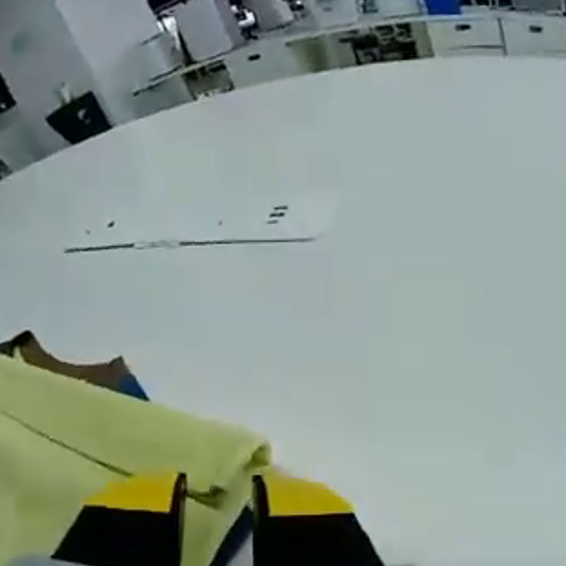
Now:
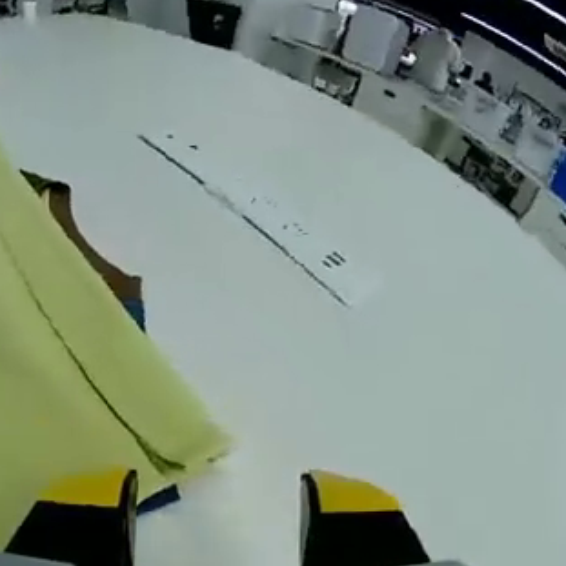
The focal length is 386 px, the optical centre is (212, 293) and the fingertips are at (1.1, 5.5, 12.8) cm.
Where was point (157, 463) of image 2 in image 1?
[203, 500]
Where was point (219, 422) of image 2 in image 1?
[239, 426]
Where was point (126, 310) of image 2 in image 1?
[119, 392]
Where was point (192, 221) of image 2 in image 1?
[143, 280]
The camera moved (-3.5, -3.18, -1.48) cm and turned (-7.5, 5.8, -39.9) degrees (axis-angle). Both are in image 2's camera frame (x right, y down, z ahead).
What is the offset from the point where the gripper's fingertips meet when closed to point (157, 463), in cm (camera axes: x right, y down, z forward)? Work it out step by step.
In image 1: (203, 500)
Lens distortion: too large to triangulate
Depth by eye ~ 15.4 cm
Right of the camera ~ -2.4 cm
Down from the camera ~ 7.3 cm
Offset = (right, down, depth) - fingertips = (-2.4, 7.3, 15.4) - (1.1, 5.5, 12.8) = (-3.5, 1.8, 2.6) cm
If I closed now, would that point be between the fingertips? no
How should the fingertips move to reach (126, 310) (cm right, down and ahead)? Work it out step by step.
In image 1: (119, 392)
Lens distortion: small
Corrected for the turn = (119, 392) rotated by (7.5, -5.8, 39.9) degrees = (54, 249)
Disparity in x = 54 - 126 = -72 px
Pixels from centre = 54 - 212 = -158 px
Depth = (focal length * move right - pixels from centre * move ahead) / disparity = (386 * (-3.5) - (-158) * (-1.48)) / (-72) = (-1351 - 233.84) / (-72) = -1584.84 / (-72) = 22.0 cm
Right of the camera = (x - centre x) * depth / focal length = (126 - 212) * 22.0 / 386 = -4.9 cm
Down from the camera = (y - centre y) * depth / focal length = (310 - 293) * 22.0 / 386 = 1.0 cm
Offset = (right, down, depth) - fingertips = (-4.9, 1.0, 22.0) - (1.1, 5.5, 12.8) = (-6.0, -4.5, 9.2) cm
If I closed now, would that point be between the fingertips? no
